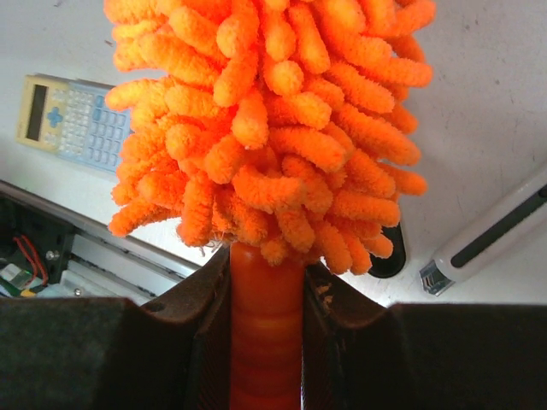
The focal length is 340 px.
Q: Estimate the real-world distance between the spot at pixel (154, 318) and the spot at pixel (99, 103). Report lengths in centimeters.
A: 35.0 centimeters.
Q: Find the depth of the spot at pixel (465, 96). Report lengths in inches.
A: 9.4 inches.
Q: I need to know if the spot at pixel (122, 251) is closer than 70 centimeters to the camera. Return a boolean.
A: True
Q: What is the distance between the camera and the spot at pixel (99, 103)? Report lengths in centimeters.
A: 33.3 centimeters.
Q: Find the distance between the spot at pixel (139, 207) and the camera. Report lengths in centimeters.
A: 9.0 centimeters.
